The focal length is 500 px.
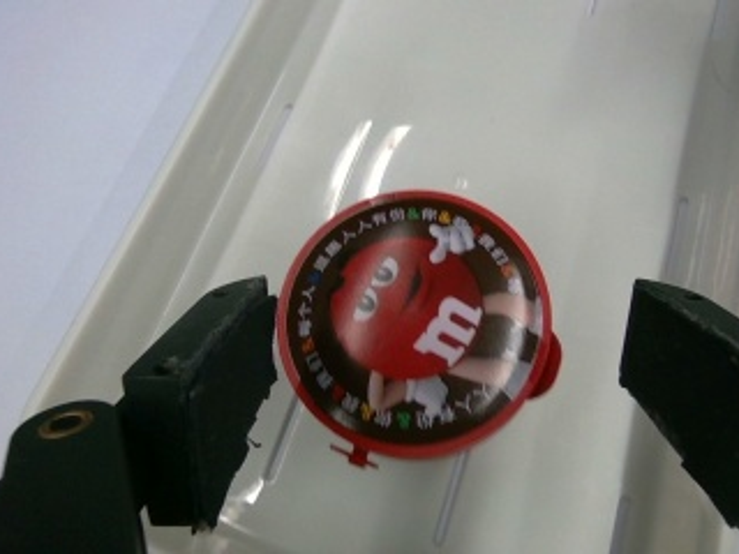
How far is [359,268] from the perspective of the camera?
0.406 feet

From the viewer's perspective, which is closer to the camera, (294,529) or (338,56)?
(294,529)

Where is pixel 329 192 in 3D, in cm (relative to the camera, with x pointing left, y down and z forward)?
(1.7, -3.7, 22.4)

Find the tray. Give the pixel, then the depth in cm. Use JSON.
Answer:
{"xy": [652, 137], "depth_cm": 20.4}

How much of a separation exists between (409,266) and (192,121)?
13.1 centimetres

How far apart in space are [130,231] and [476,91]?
0.158m

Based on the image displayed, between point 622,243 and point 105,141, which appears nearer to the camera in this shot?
point 622,243

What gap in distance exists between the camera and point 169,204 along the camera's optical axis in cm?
20.4

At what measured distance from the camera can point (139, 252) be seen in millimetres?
197

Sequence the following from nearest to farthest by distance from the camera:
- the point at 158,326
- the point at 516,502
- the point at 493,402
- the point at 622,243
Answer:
the point at 493,402 < the point at 516,502 < the point at 622,243 < the point at 158,326

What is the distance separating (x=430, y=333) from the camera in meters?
0.115

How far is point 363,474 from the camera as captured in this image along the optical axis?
183mm

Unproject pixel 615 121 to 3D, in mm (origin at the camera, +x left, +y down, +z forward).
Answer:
(-107, -68, 209)

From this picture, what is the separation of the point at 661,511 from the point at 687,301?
0.373ft

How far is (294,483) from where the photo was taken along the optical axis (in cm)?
18.6

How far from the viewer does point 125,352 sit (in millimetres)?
203

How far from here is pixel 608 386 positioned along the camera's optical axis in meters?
0.177

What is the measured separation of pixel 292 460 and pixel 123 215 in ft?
0.465
